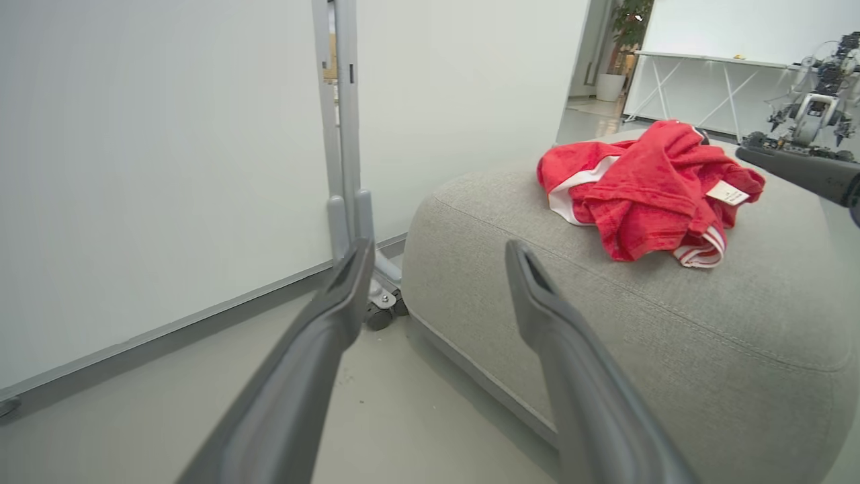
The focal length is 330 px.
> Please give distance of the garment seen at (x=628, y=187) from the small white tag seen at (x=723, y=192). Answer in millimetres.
Best guess: 103 mm.
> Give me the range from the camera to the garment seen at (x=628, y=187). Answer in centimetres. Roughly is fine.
35 cm from the camera.
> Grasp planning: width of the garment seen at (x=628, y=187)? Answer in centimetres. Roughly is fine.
Around 20 cm, I'd say.
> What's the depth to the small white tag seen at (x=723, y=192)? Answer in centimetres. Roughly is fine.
Roughly 34 cm.
